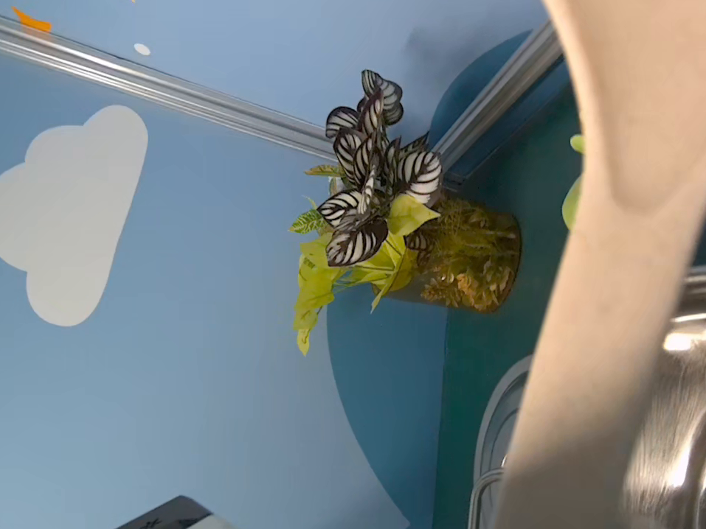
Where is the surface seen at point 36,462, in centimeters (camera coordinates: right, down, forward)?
(-37.6, 22.8, 67.0)

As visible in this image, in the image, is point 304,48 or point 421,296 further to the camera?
point 304,48

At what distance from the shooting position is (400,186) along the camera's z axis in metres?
0.532

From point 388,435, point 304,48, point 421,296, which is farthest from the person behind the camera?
point 388,435

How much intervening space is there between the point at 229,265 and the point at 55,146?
0.264 metres

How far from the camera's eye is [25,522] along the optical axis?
0.652 m

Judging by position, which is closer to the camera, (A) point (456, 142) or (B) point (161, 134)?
(A) point (456, 142)

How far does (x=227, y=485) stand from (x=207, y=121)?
50.0 centimetres

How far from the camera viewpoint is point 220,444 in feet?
2.335

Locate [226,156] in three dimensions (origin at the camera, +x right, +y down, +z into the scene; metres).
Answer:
(-0.182, -0.151, 0.813)

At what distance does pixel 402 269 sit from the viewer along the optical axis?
1.985 feet

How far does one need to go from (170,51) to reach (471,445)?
0.660 m

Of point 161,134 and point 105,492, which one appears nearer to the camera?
point 105,492

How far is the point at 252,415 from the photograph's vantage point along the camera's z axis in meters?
0.729

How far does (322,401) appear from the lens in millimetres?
753

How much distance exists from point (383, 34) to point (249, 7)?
0.538 feet

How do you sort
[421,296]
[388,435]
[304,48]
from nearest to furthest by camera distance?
[421,296] → [304,48] → [388,435]

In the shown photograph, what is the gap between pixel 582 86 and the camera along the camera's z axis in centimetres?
5.6

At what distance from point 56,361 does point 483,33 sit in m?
0.662

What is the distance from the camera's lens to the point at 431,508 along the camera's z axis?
28.94 inches

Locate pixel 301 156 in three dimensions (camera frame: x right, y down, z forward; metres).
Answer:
(-0.074, -0.162, 0.845)

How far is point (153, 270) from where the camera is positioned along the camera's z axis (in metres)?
0.752

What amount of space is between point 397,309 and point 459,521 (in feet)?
1.037
